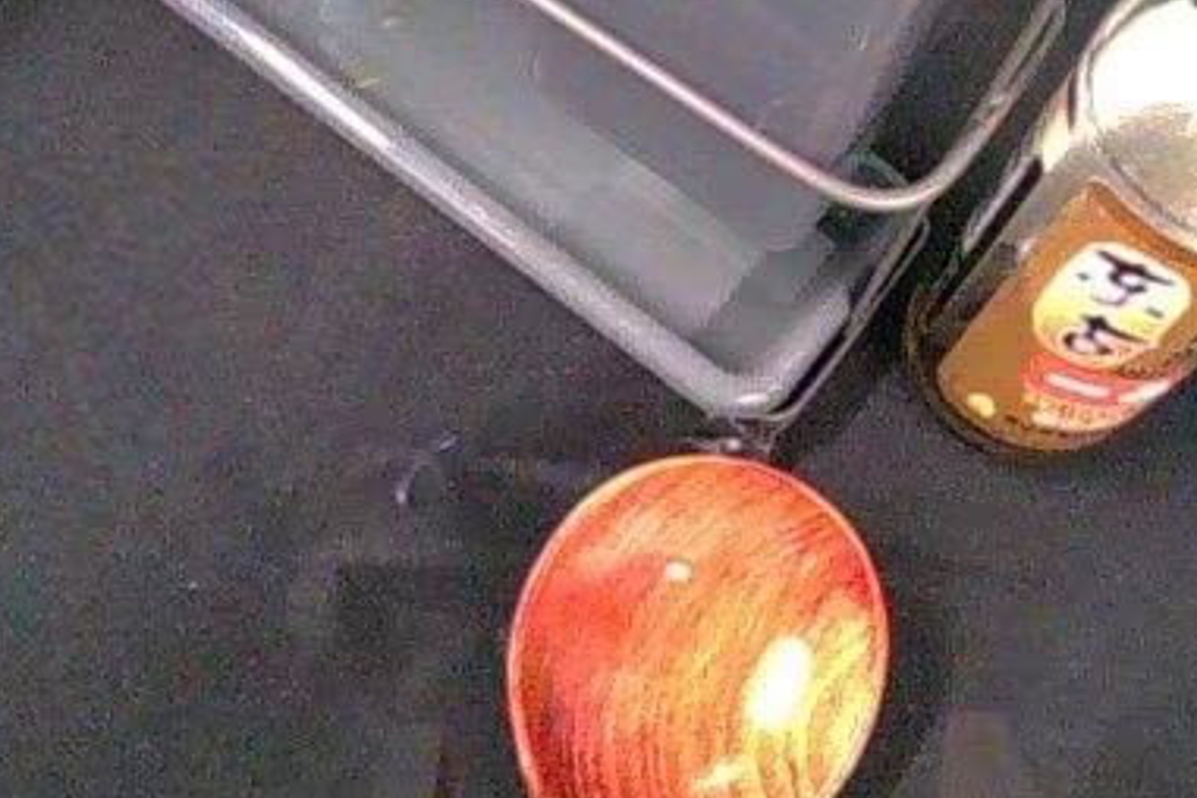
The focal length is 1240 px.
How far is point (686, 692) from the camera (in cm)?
19.7
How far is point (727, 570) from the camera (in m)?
0.202
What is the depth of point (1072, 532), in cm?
24.1
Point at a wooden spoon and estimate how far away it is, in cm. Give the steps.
Pixel: (702, 617)
Edges: (521, 751), (866, 742)
Size in the image = √((866 - 521)² + (751 - 742)²) = 345 px
True size ≈ 5.5 cm
Depth = focal length · true size / size in the image = 1240 · 5.5 / 345 = 19.8 cm
